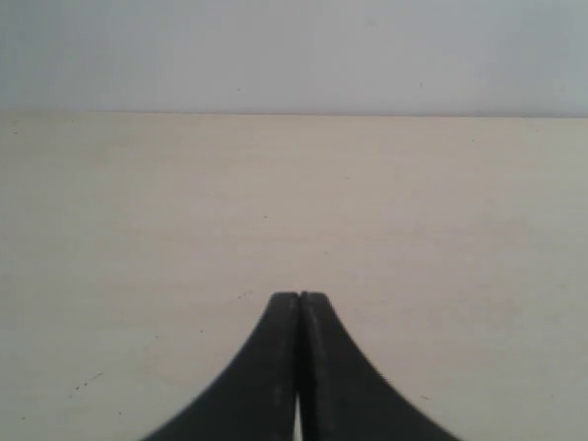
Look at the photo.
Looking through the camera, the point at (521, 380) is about 32.8 centimetres away.
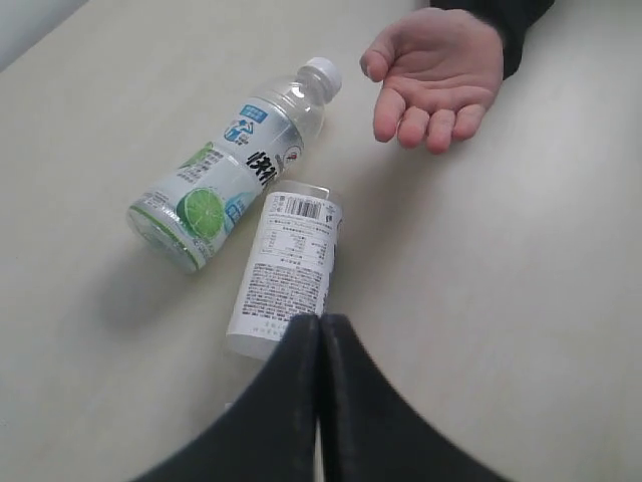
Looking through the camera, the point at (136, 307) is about 38.5 centimetres away.
